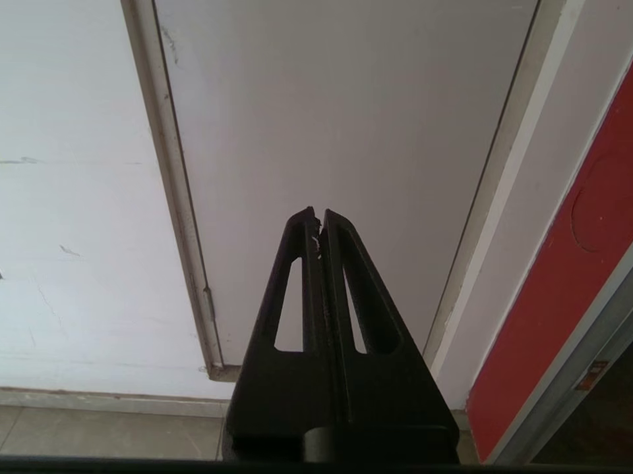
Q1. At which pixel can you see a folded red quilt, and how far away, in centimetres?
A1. The camera can't see the folded red quilt from here.

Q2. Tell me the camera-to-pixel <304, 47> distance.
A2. 58 centimeters, roughly.

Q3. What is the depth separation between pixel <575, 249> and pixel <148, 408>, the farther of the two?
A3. 45 centimeters more distance.

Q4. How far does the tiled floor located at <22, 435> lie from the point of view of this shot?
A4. Estimated at 108 centimeters.

